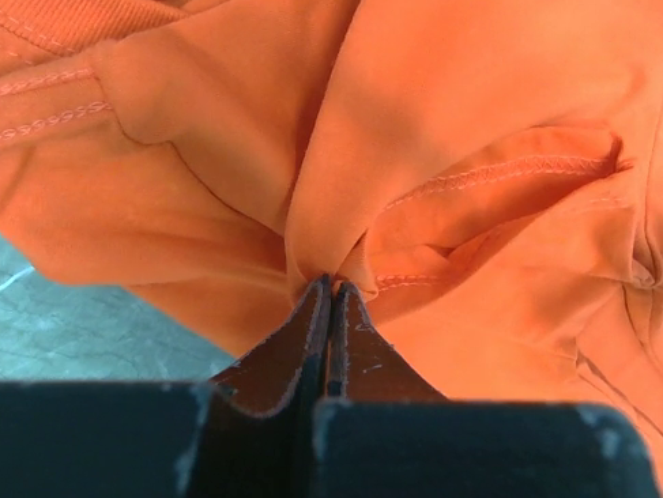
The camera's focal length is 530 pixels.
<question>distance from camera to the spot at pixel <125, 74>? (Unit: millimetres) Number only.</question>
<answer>129</answer>
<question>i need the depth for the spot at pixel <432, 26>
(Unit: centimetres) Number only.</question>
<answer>15</answer>
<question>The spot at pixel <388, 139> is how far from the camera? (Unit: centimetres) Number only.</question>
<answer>15</answer>
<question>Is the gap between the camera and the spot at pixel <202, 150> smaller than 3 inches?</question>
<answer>No.</answer>
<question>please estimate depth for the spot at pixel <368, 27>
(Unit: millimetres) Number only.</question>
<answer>143</answer>
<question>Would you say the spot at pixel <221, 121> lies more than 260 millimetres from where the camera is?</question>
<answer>No.</answer>
